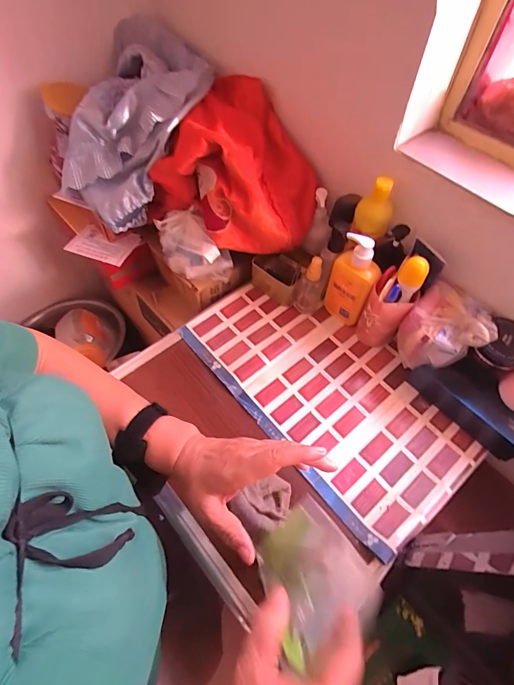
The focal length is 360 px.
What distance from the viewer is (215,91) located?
61.5cm

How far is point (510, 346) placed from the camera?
498 mm

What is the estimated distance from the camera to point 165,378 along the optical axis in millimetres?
615

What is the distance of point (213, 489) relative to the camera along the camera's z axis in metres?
0.35

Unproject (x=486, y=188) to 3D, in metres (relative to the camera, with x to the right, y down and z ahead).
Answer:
(0.314, -0.211, 0.498)

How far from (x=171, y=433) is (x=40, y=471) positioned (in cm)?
17.9

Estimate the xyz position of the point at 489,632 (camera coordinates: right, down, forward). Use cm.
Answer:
(35.7, 44.5, 55.8)

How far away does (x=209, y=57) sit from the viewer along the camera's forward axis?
64.8 centimetres

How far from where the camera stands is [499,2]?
467mm

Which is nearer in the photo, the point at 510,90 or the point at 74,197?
the point at 510,90

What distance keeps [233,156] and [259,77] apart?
167mm

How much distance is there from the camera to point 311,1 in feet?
1.01

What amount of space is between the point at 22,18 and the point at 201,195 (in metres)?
0.42

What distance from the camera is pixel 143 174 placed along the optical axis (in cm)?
61.8

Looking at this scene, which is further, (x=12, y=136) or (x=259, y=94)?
(x=12, y=136)

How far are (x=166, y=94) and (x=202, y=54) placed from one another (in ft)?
0.44

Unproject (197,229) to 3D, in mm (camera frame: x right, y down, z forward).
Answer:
(-105, -198, 640)

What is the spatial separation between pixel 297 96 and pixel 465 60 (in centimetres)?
27.0

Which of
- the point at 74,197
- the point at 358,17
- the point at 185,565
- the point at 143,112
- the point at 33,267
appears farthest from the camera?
the point at 33,267

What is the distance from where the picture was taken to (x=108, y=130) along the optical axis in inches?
24.43

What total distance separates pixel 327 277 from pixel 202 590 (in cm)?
66.5

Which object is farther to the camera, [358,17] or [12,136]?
[12,136]

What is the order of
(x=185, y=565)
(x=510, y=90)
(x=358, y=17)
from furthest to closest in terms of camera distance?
(x=185, y=565) → (x=510, y=90) → (x=358, y=17)
